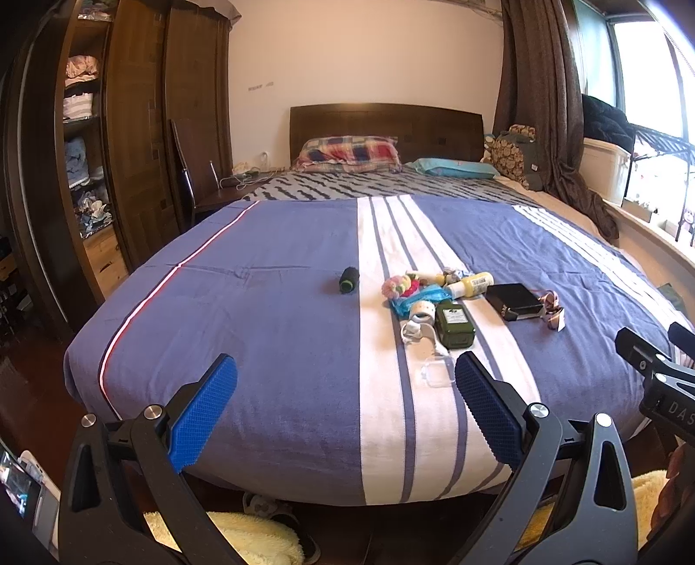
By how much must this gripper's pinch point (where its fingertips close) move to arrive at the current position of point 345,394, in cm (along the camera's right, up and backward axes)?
(-0.3, -8.1, -12.2)

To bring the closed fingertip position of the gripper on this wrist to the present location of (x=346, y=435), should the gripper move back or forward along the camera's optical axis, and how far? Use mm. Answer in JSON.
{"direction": "forward", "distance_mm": 91}

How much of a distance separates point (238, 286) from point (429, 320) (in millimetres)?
318

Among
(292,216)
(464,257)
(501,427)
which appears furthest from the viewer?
(292,216)

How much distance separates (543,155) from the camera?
1.189m

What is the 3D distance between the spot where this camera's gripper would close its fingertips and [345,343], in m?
0.190

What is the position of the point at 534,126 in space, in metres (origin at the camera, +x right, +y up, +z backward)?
(1.250, 1.032, -1.253)

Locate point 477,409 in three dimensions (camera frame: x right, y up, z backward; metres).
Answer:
(0.049, -0.049, -0.085)

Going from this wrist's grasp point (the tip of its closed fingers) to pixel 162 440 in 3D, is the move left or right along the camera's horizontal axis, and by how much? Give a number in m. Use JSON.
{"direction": "left", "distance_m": 0.053}

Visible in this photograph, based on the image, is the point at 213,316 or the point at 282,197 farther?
the point at 282,197

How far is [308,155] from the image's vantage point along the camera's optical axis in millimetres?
1522

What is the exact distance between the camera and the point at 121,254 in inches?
39.58

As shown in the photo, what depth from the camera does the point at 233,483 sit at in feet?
0.783

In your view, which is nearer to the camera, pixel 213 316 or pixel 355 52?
pixel 213 316

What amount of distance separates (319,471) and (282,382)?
10.5 cm

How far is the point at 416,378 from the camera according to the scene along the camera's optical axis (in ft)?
0.860

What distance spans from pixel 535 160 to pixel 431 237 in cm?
137.7

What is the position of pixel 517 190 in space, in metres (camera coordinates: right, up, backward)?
(0.988, 0.524, -1.270)

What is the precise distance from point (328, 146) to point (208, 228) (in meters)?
1.099

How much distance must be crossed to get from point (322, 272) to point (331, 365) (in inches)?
8.47

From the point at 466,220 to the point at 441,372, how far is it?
23.13 inches

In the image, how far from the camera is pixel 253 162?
1939 mm

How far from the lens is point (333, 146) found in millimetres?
1513

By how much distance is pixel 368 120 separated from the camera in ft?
5.555

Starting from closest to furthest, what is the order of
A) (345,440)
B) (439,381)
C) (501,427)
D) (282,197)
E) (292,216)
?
(501,427) < (345,440) < (439,381) < (292,216) < (282,197)

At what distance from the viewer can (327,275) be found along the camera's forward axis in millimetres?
460

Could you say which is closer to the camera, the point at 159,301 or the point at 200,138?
the point at 159,301
